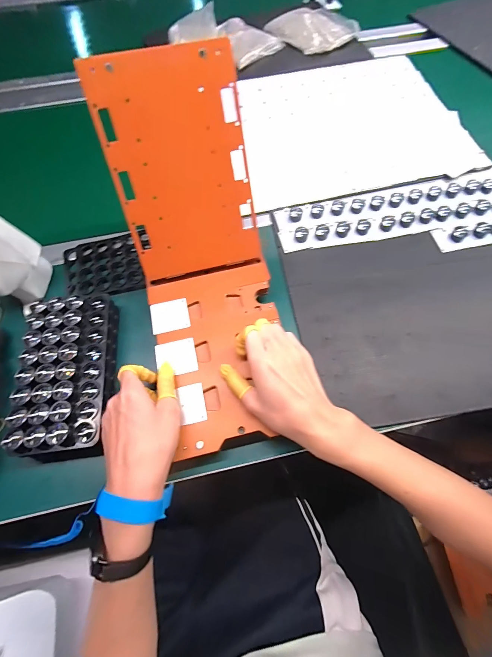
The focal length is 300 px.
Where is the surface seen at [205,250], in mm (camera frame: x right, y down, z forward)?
(-54, -105, 400)

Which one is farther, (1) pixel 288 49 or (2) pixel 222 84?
(1) pixel 288 49

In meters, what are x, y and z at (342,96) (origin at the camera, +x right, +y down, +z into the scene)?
(0.202, -0.483, 0.621)

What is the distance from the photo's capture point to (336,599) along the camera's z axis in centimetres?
42.1

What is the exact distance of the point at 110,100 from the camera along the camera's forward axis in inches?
12.31

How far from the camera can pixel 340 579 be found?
17.55 inches

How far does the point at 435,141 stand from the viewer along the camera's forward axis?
1.839ft

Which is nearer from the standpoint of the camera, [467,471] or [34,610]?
[34,610]

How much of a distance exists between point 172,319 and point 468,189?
1.730 ft

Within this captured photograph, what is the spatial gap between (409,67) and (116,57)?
0.652 meters

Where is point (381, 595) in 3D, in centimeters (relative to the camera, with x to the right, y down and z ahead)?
(30.5, 60.2, 67.1)

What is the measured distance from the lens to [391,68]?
0.647 meters

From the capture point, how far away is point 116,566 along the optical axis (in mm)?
251

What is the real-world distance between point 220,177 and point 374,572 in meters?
0.887

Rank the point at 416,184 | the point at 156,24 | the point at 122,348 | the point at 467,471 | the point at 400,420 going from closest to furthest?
the point at 400,420, the point at 122,348, the point at 416,184, the point at 467,471, the point at 156,24

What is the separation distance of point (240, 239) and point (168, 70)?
0.625 feet

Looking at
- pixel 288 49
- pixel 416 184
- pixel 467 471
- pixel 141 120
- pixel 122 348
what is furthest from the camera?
pixel 467 471

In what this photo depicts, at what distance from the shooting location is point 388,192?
49.9 cm

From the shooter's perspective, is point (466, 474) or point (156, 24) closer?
point (466, 474)

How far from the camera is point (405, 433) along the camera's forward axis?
95.0 centimetres

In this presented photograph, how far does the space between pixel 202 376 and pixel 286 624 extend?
373mm

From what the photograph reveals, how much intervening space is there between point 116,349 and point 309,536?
42.6 cm

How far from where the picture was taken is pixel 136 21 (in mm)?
963
